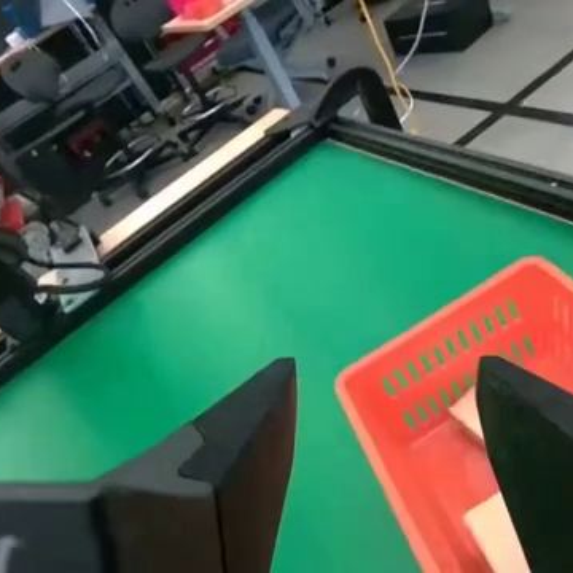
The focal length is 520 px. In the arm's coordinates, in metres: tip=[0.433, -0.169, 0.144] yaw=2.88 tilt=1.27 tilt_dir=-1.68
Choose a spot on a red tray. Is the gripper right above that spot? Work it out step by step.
Red tray: at (572, 374)
Going straight down, the gripper lands: below the image
Offset right in the image: about 0.047 m
Offset up in the image: about 0.086 m
Image right, in the arm's axes = (cos(yaw), sin(yaw)) = (cos(2.88), sin(2.88)) = (-0.966, 0.259)
Image up, in the arm's axes = (-sin(yaw), cos(yaw)) = (-0.259, -0.966)
Move = offset right * image right + offset up * image up = 0.047 * (-0.966, 0.259) + 0.086 * (-0.259, -0.966) = (-0.068, -0.071) m
Target = tip + move = (0.433, -0.169) + (-0.068, -0.071) = (0.365, -0.240) m
Distance to move = sqrt((-0.068)^2 + (-0.071)^2) = 0.098 m
Lined up (within 0.02 m)? 0.098 >= 0.02, so no
